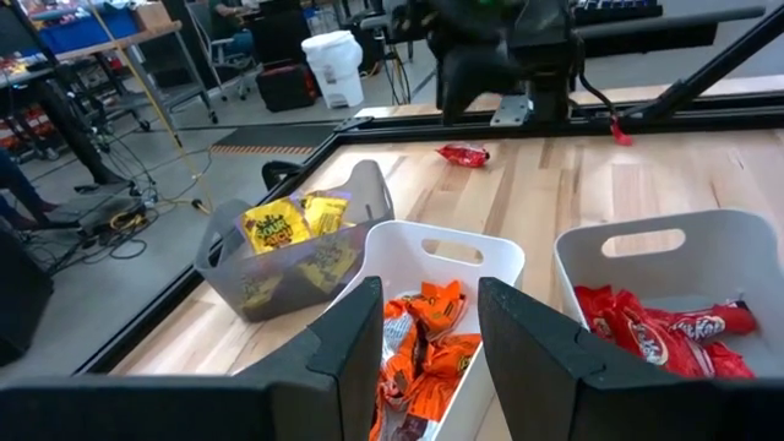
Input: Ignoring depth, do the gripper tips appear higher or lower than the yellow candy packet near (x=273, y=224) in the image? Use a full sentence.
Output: The gripper tips are lower in the image.
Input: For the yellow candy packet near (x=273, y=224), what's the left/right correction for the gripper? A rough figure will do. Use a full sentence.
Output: The lateral move that lines the hand up with the yellow candy packet near (x=273, y=224) is 14 cm left.
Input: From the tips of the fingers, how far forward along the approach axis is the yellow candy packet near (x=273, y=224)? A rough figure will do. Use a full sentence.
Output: The fingertips would draw level with the yellow candy packet near (x=273, y=224) after a forward move of 30 cm.
